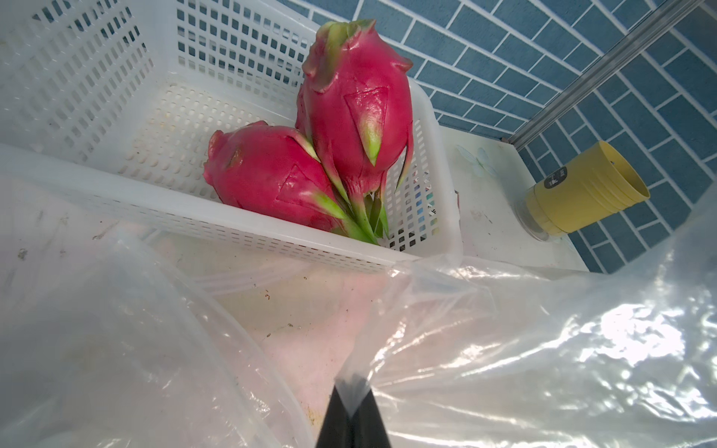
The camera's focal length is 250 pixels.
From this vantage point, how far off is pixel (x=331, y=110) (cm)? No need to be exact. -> 19 cm.
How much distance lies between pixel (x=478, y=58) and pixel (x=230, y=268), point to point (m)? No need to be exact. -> 0.54 m.
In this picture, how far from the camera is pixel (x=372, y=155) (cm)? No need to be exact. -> 20 cm.
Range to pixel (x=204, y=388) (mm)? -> 193 mm.
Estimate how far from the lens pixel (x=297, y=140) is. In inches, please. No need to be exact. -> 8 in.
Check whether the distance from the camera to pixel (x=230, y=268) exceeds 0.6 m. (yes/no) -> No.
